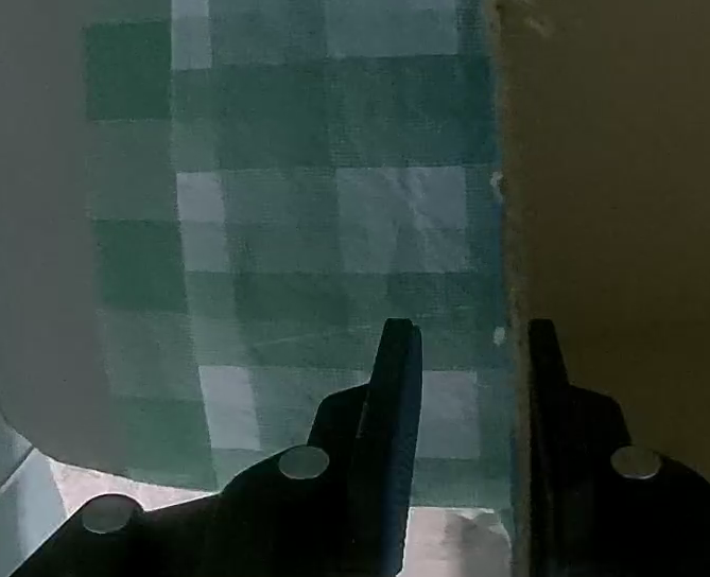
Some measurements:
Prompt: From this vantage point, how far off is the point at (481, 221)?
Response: 7.1 inches

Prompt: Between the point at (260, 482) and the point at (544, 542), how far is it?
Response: 1.5 inches

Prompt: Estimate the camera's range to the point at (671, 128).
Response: 6.4 inches

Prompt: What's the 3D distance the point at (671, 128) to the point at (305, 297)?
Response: 4.6 inches

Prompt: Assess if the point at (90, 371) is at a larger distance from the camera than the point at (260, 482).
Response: yes

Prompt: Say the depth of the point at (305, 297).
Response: 7.7 inches

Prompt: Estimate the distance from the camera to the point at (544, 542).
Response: 2.9 inches

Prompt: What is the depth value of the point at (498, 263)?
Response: 7.2 inches

